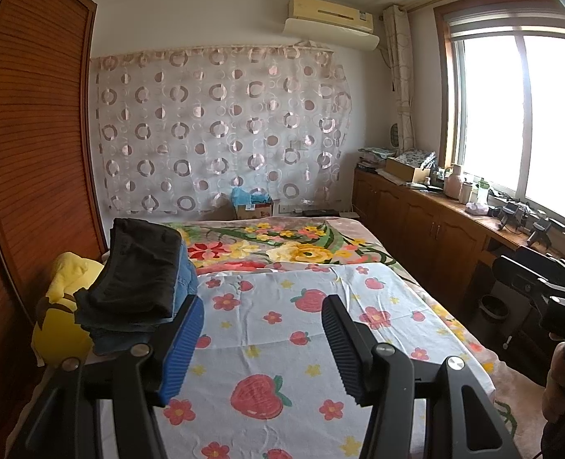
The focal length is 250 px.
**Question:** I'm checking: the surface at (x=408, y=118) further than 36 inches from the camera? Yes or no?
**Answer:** Yes.

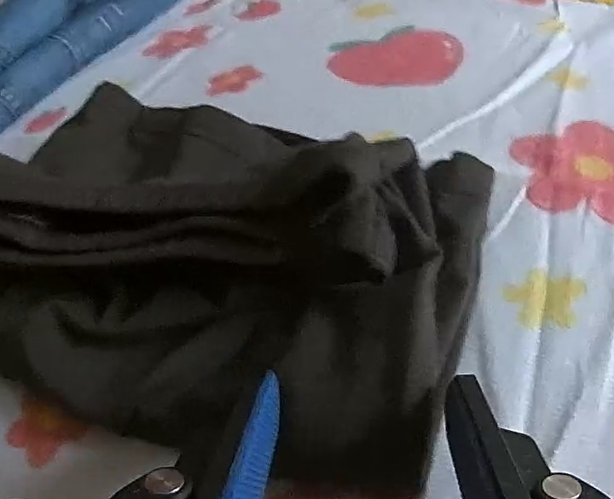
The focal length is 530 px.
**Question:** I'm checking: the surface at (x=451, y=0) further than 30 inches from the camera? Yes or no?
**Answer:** No.

